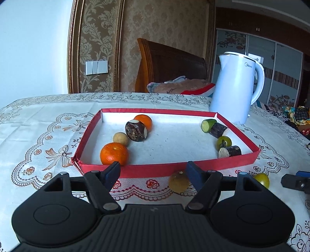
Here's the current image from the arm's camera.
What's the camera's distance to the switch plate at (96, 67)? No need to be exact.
The depth is 0.85 meters.
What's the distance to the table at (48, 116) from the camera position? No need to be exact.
Approximately 0.34 meters.
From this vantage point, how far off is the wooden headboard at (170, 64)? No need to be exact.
That's 1.45 meters.
